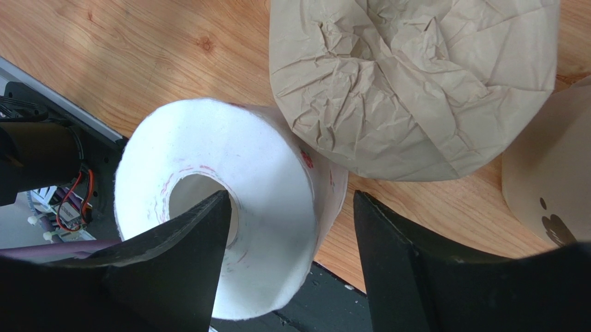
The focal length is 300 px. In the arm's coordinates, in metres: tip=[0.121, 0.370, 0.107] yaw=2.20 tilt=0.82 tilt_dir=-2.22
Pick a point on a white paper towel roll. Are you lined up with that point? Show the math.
White paper towel roll: at (277, 180)
Going straight down, the gripper lands at: (290, 199)
Error right in the picture ≈ 0.003 m
Error up in the picture ≈ 0.014 m
Picture right, in the arm's axes = (cos(yaw), sin(yaw)) = (cos(2.20), sin(2.20)) = (-0.589, 0.808)
Picture up, in the arm's axes = (-sin(yaw), cos(yaw)) = (-0.808, -0.589)
Move = error right · picture right + error up · picture up = 0.003 · (-0.589, 0.808) + 0.014 · (-0.808, -0.589) = (-0.013, -0.006) m
Target = tip + move = (0.121, 0.370) + (-0.013, -0.006) = (0.108, 0.364) m
Distance to move = √((-0.013)² + (-0.006)²) = 0.014 m
Lined up (within 0.02 m)? 0.014 < 0.02, so yes
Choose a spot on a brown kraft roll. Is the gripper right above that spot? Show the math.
Brown kraft roll: at (409, 90)
Going straight down, the gripper lands at: (290, 199)
Error right in the picture ≈ 0.053 m
Error up in the picture ≈ 0.047 m
Picture right, in the arm's axes = (cos(yaw), sin(yaw)) = (cos(2.20), sin(2.20)) = (-0.589, 0.808)
Picture up, in the arm's axes = (-sin(yaw), cos(yaw)) = (-0.808, -0.589)
Move = error right · picture right + error up · picture up = 0.053 · (-0.589, 0.808) + 0.047 · (-0.808, -0.589) = (-0.069, 0.015) m
Target = tip + move = (0.121, 0.370) + (-0.069, 0.015) = (0.052, 0.385) m
Distance to move = √((-0.069)² + 0.015²) = 0.071 m
Lined up (within 0.02 m)? 0.071 ≥ 0.02, so no
